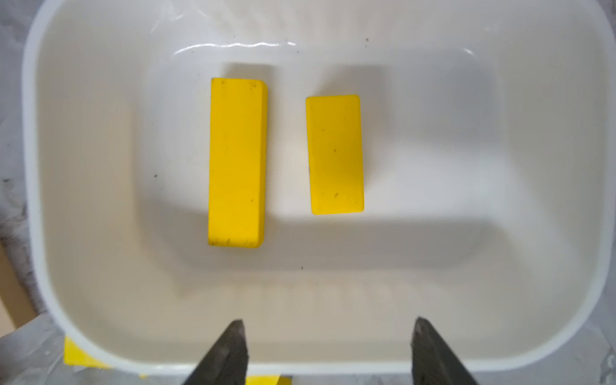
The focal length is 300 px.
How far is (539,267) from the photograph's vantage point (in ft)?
0.49

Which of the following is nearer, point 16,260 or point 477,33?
point 477,33

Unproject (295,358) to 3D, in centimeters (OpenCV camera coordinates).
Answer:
(-0.5, 6.7, 13.8)

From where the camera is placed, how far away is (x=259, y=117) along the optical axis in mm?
167

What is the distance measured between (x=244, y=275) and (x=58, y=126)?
0.12 meters

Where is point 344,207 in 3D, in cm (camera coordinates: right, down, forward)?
(2.0, 0.7, 15.8)

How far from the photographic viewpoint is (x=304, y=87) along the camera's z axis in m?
0.18

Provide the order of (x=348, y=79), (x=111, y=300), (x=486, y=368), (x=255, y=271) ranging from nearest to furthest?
1. (x=486, y=368)
2. (x=111, y=300)
3. (x=348, y=79)
4. (x=255, y=271)

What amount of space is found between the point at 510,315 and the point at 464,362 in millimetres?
37

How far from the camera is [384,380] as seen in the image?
0.21 meters

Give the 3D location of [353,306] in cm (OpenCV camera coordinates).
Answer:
(2.6, 5.8, 17.1)

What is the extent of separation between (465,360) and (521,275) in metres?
0.06

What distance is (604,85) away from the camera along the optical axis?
0.367ft

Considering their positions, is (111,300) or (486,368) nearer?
(486,368)

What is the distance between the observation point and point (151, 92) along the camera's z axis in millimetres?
181

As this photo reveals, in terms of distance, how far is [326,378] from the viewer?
8.21 inches

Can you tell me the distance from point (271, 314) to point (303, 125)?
0.329 feet

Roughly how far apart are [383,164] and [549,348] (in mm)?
112

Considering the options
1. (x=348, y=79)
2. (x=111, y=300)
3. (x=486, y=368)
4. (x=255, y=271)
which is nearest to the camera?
(x=486, y=368)

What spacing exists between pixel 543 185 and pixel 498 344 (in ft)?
0.25

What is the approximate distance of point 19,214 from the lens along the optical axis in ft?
0.67

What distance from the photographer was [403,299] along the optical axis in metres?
0.17

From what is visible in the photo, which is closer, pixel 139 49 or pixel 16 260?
pixel 139 49
